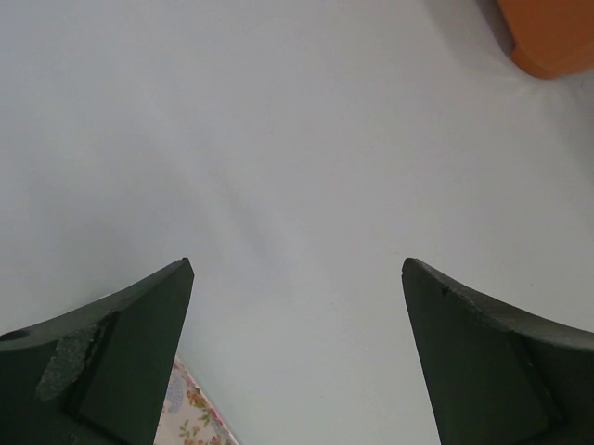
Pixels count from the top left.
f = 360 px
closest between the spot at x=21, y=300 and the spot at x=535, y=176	The spot at x=21, y=300
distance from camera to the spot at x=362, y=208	15.4 in
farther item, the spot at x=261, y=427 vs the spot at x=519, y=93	The spot at x=519, y=93
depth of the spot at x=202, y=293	13.9 in
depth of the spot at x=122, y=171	13.9 in
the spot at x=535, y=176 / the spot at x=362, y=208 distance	8.7 in
